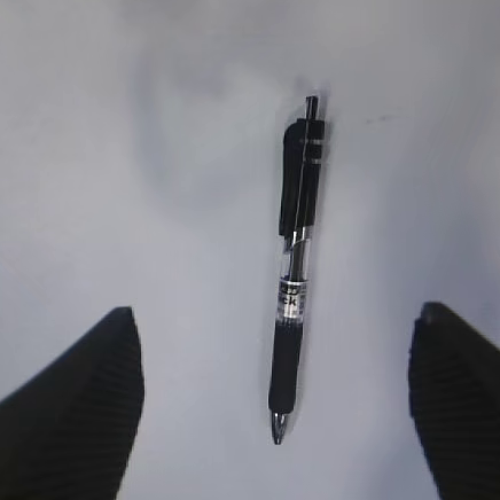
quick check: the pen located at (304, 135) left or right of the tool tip The pen located at (304, 135) lies to the gripper's right.
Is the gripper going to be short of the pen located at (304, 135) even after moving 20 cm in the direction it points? no
